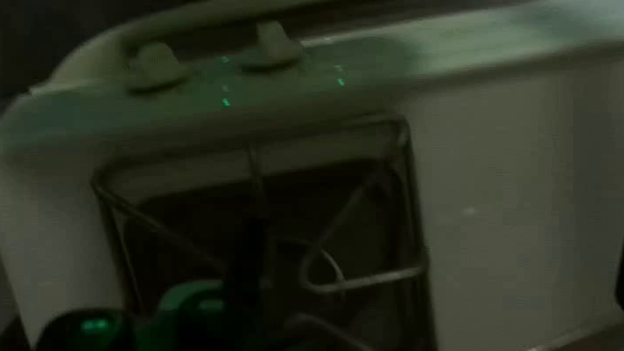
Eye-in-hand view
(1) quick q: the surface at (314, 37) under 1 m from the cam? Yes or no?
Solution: yes
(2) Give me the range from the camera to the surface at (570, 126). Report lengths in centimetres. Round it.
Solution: 49 cm, roughly.
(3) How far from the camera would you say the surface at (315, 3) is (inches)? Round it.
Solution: Looks like 26 in.
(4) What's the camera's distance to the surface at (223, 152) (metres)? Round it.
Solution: Looks like 0.48 m.
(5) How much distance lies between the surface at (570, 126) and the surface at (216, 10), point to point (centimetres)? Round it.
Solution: It comes to 34 cm.
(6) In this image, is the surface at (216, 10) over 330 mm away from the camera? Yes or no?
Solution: yes
